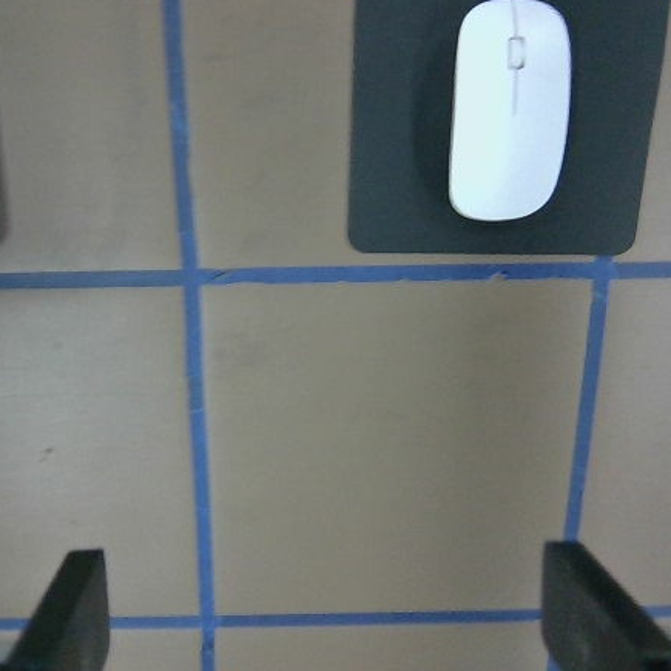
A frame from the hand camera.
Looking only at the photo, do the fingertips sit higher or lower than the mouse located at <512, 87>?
In the photo, the fingertips appear lower than the mouse located at <512, 87>.
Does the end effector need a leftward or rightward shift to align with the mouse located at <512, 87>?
Right, judging by the image.
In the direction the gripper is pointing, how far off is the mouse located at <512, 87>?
Something like 0.219 meters.
